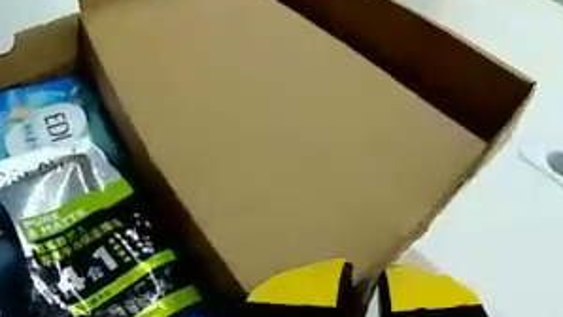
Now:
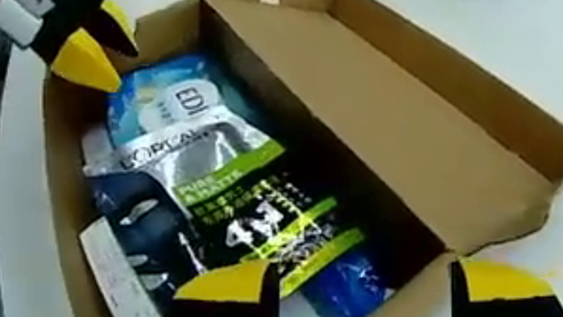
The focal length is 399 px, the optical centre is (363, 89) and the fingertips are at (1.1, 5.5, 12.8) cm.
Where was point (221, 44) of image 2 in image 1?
[91, 70]
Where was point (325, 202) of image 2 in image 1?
[163, 255]
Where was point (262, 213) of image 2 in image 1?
[98, 259]
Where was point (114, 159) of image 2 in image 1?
out of view
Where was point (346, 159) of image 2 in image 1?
[179, 212]
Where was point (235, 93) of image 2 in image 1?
[99, 122]
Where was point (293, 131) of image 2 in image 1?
[140, 173]
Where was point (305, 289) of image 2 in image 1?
out of view
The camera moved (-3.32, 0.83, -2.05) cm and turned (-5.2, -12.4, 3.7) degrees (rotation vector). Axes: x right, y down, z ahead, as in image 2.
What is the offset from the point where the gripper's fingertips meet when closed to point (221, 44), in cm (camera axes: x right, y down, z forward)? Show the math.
In image 1: (91, 70)
Lens distortion: too large to triangulate
Estimated depth ~ 31.1 cm
Right of the camera ~ -11.5 cm
Down from the camera ~ -3.7 cm
Offset = (right, down, depth) - fingertips = (-11.5, -3.7, 31.1) - (1.1, 5.5, 12.8) = (-12.6, -9.2, 18.3) cm
Is that point where the fingertips would close? no
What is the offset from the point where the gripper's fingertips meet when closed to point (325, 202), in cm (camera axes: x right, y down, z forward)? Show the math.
In image 1: (163, 255)
Lens distortion: too large to triangulate
Estimated depth ~ 20.5 cm
Right of the camera ~ -2.0 cm
Down from the camera ~ 6.0 cm
Offset = (right, down, depth) - fingertips = (-2.0, 6.0, 20.5) - (1.1, 5.5, 12.8) = (-3.1, 0.5, 7.7) cm
Is that point where the fingertips would close? no
